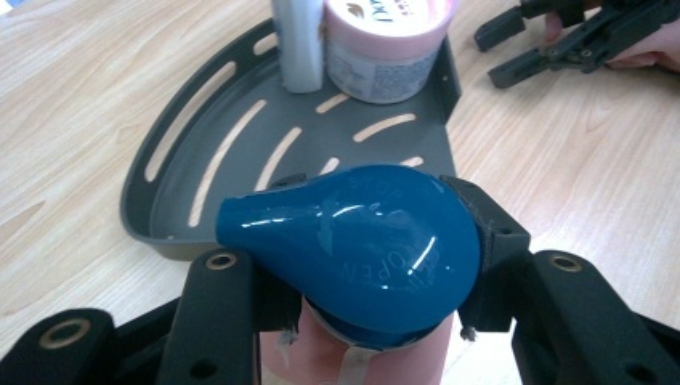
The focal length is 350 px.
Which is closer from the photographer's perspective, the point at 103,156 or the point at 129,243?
the point at 129,243

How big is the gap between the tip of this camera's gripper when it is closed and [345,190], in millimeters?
36

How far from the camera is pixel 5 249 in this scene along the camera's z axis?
0.757ft

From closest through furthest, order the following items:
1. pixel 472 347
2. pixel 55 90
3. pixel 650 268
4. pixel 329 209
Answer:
pixel 329 209 → pixel 472 347 → pixel 650 268 → pixel 55 90

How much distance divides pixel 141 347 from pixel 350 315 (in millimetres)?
41

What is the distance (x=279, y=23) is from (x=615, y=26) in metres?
0.229

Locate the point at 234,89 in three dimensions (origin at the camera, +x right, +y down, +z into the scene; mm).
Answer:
(-87, -86, 288)

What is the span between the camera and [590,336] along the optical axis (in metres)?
0.053

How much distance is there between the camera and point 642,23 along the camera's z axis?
236 millimetres

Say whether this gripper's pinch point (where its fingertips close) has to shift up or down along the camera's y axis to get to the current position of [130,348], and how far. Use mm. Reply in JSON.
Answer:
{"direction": "down", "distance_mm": 22}

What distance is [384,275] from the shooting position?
7.2cm

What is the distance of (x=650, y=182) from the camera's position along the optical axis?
0.890ft

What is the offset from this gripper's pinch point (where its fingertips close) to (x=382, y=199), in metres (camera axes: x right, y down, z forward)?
(0.000, -0.006, -0.036)

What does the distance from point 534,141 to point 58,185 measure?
0.367 metres

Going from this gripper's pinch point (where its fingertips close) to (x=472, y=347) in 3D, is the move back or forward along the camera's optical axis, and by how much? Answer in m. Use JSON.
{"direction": "forward", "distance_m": 0.103}

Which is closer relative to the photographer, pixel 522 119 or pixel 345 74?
pixel 345 74

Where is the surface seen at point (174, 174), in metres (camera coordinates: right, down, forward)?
(-0.122, -0.014, 0.255)

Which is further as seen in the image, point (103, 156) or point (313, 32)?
point (103, 156)

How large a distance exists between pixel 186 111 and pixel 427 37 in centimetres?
18.5

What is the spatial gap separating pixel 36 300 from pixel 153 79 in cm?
18.4

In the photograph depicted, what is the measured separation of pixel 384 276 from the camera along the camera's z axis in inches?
2.82

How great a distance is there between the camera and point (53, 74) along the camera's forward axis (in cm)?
29.2

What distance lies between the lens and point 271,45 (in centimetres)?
30.1

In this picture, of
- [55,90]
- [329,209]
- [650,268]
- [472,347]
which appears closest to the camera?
[329,209]

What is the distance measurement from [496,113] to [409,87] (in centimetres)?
8.0

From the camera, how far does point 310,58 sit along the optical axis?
0.817 ft

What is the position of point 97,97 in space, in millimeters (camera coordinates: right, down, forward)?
(-200, -79, 284)
